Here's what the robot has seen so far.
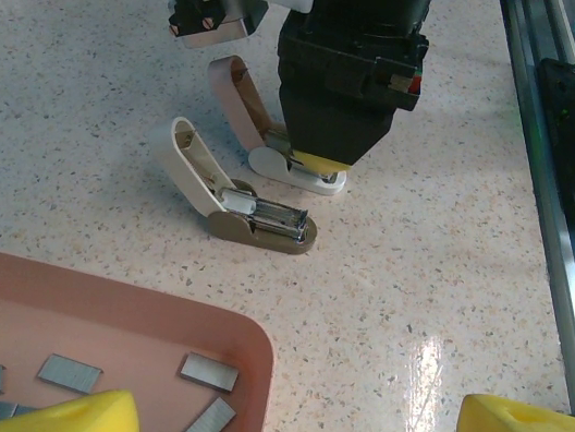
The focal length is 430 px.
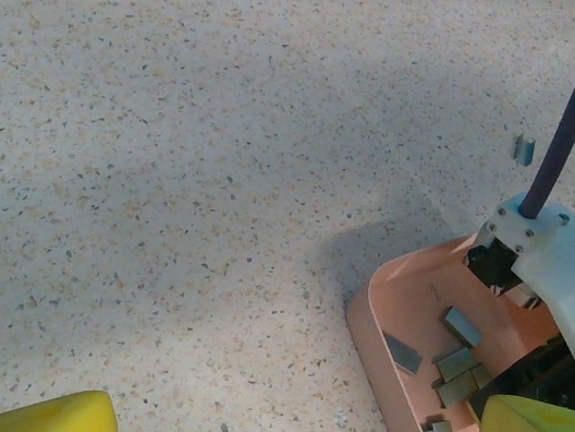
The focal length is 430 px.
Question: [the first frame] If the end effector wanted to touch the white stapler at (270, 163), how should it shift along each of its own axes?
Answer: 0.019 meters to the left, then 0.003 meters up, then 0.212 meters forward

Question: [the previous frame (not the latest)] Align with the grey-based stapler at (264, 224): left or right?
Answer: Left

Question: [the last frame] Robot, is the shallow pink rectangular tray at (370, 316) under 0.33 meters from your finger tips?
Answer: Yes

